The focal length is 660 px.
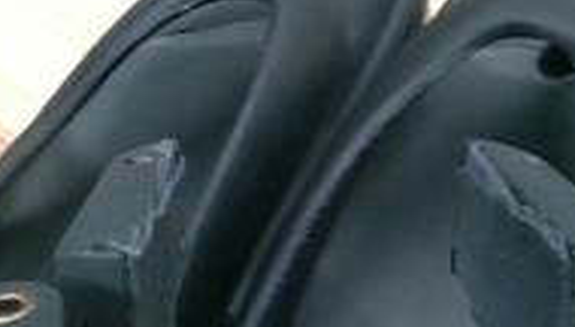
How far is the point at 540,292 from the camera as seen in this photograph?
0.078 metres

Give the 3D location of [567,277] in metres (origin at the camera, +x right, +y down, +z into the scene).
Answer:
(0.030, 0.012, 0.072)

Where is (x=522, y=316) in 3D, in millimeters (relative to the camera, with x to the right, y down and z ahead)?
(29, 19, 82)

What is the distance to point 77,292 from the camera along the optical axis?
0.230ft

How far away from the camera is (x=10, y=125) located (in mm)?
262

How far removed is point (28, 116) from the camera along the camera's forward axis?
0.262m

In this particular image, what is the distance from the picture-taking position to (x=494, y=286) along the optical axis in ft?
0.291

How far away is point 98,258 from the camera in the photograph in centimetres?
7.0

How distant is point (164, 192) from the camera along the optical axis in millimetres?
83

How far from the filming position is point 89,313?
0.232 feet

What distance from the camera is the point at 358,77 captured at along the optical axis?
204 mm

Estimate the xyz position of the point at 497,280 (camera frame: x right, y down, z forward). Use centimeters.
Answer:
(2.8, 1.5, 8.8)
